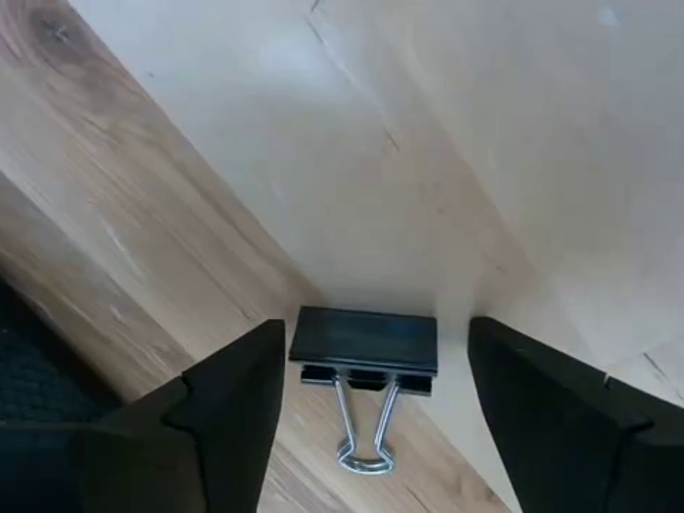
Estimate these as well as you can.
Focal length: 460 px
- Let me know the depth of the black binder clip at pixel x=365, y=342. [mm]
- 96 millimetres
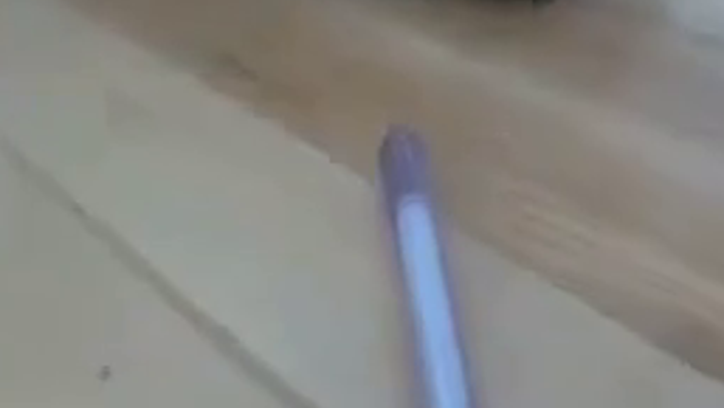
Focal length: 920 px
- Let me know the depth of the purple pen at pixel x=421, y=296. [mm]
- 149 millimetres
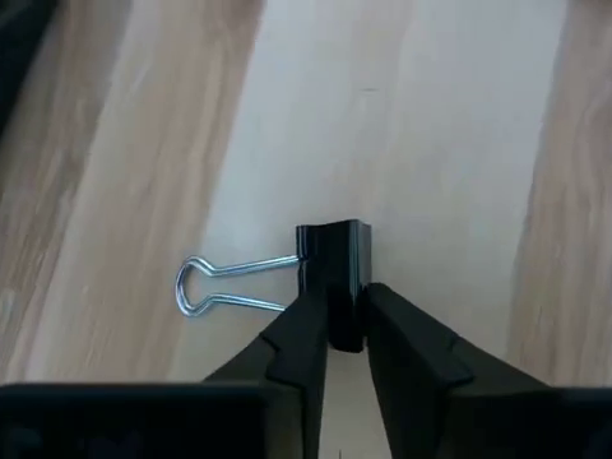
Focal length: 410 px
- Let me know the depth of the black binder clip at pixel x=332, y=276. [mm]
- 103 millimetres
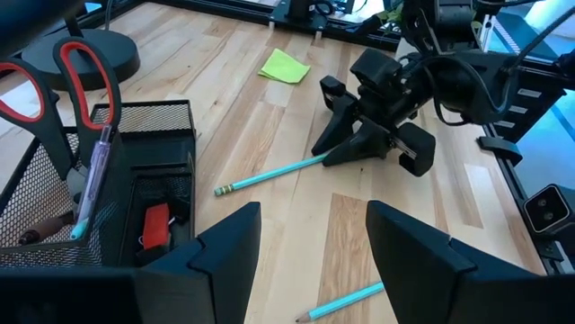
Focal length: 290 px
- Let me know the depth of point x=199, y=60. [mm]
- 517 millimetres
